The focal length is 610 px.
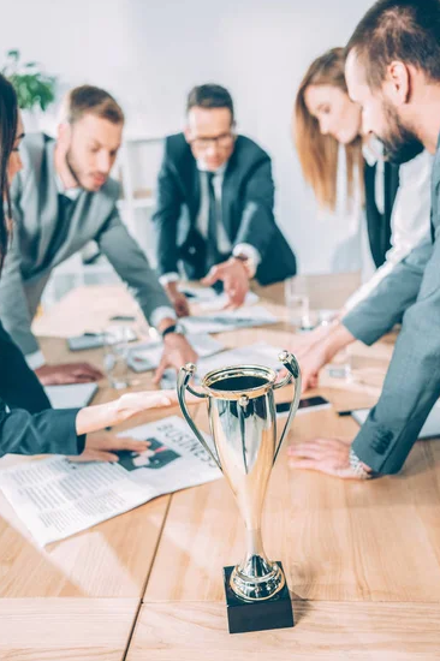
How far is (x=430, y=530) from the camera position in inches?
36.7

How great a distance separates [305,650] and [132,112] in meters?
4.21

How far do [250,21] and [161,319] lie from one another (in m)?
3.12

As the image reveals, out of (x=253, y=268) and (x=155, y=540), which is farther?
(x=253, y=268)

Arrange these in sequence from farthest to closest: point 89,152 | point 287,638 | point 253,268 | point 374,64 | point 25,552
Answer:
point 253,268 → point 89,152 → point 374,64 → point 25,552 → point 287,638

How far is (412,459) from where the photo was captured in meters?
1.15

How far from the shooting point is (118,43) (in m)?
4.26

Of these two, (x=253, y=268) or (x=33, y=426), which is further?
(x=253, y=268)

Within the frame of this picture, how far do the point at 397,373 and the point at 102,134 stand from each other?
1.44m

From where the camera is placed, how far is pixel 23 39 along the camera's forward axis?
14.0ft

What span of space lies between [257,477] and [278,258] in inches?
82.0

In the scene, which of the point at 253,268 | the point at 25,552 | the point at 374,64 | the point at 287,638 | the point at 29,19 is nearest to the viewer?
the point at 287,638

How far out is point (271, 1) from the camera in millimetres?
4195

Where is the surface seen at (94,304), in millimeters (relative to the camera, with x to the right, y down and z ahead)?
(-506, -104, 2468)

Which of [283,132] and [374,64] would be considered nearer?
[374,64]

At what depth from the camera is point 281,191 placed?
15.2ft

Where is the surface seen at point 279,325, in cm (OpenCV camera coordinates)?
(20, -2, 202)

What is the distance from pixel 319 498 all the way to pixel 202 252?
213 cm

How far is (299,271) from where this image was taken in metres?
4.67

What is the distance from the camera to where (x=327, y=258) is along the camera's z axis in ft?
15.6

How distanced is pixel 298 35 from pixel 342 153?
2.04 metres

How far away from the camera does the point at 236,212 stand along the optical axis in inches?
118

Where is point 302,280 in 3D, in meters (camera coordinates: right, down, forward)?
(0.26, -0.16, 1.93)
